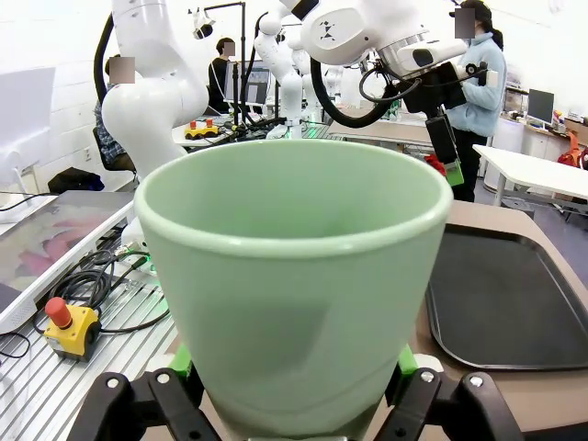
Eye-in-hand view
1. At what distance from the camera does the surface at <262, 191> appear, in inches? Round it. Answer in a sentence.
Measured from the camera, the surface at <262, 191> is 5in away.
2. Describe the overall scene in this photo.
A robot gripper holds a pale green cup-like container close to the camera in a bright, white-walled lab. White robot arms, tables, cables and a dark tray surround it. A few people are in the background, one of them standing in a light blue top.
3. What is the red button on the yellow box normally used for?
It is normally pressed to stop a machine quickly in an emergency.
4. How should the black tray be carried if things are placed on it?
Hold it level by opposite edges so that nothing slides off.
